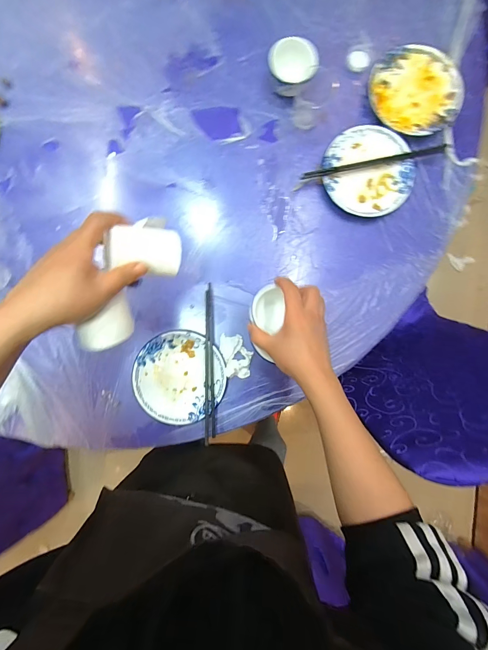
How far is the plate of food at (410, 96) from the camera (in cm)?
54.3
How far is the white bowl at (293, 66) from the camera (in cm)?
51.8
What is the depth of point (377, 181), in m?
0.533
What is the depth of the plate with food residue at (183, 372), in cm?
54.5
